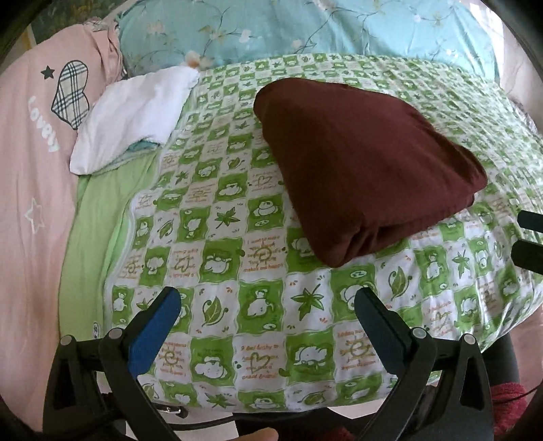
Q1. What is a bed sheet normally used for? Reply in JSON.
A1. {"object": "bed sheet", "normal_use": "covering a mattress for sleeping"}

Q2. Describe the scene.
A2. A dark brownish-red piece of fabric lies bunched up on a green and white checked cloth printed with animals and leaves. Pink fabric and a folded white cloth are on the left, with pale blue floral fabric along the top. Black gripper parts show at the bottom and right edges.

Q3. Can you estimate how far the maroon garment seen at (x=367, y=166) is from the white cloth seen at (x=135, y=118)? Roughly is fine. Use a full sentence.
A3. As the crow flies, the white cloth seen at (x=135, y=118) to the maroon garment seen at (x=367, y=166) is 18 inches.

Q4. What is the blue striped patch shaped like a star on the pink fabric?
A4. It's a checked oval patch, not a striped star.

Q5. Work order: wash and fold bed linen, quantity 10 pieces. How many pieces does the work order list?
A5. 10 pieces

